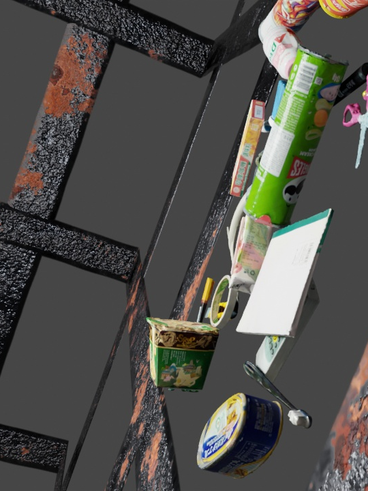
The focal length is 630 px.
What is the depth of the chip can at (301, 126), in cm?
83.9
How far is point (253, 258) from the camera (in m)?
0.911
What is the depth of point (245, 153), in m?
1.097
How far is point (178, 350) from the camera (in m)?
1.012
